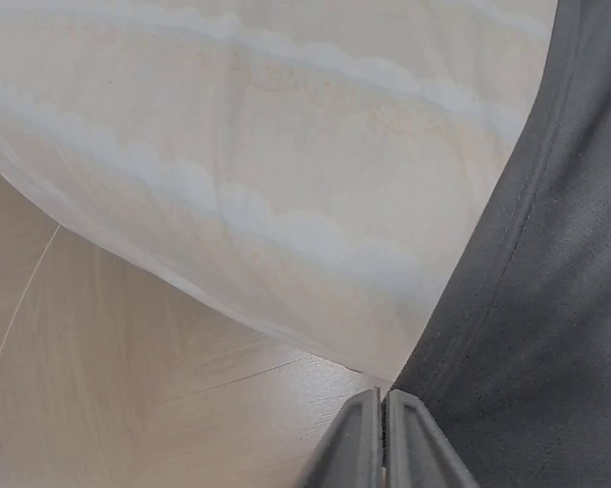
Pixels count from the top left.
Operator: Where along the depth axis is the spot at (536, 64), counting from the camera?
Robot: 4.7 inches or so.
Operator: Which of the spot at (214, 433) and the spot at (474, 225) is the camera farther from?
Robot: The spot at (214, 433), it's more distant.
Operator: distance from camera to the spot at (438, 159)?
Robot: Estimated at 4.5 inches.
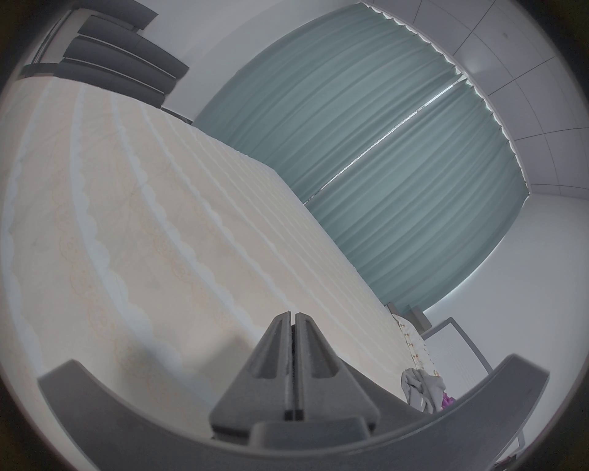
Operator: Where along the depth axis is the spot at (345, 189), counting from the camera?
Robot: 50.7 inches or so.
Operator: Which of the spot at (217, 123) and the spot at (308, 113) is the camera farther from?
Robot: The spot at (217, 123), it's more distant.
Operator: distance from camera to the spot at (359, 201)?
Robot: Estimated at 50.4 inches.
